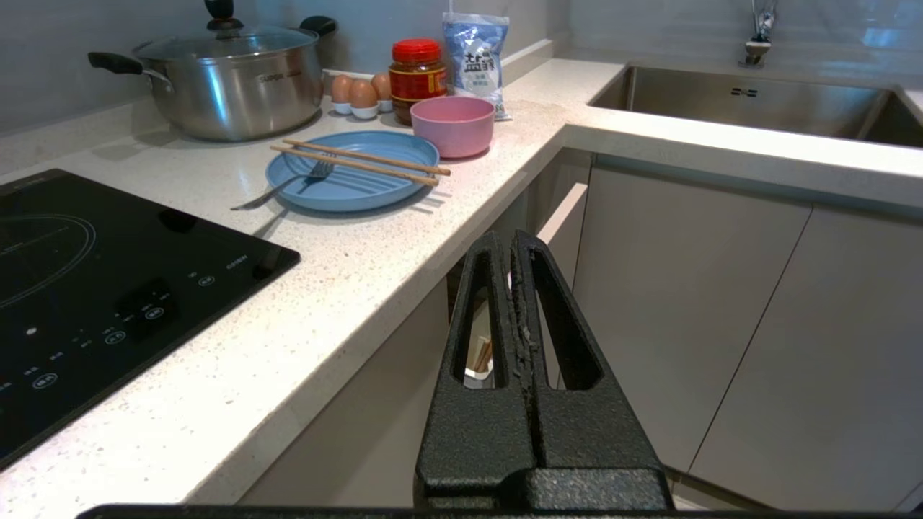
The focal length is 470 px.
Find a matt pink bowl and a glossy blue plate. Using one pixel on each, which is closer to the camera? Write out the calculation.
Matt pink bowl: at (453, 123), depth ≈ 58.9 cm
Glossy blue plate: at (328, 195), depth ≈ 53.1 cm
Comparison: 53.1 < 58.9
Closer: glossy blue plate
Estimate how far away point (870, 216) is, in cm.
63.0
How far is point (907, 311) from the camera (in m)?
0.670
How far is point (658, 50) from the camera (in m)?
1.147
